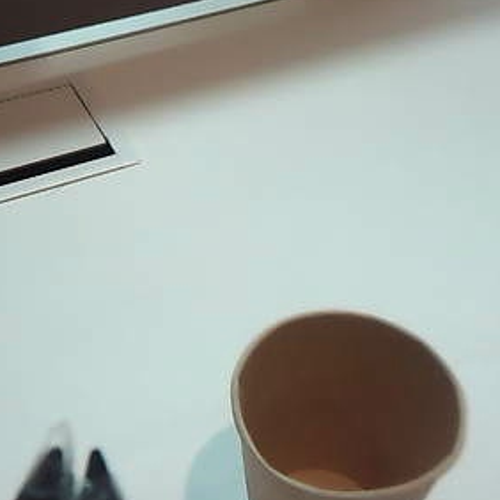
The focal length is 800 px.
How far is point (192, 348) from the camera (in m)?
0.397
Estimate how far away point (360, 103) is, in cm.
55.6
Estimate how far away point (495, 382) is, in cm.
37.7
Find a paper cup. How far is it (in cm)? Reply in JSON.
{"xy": [350, 410], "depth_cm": 31.2}
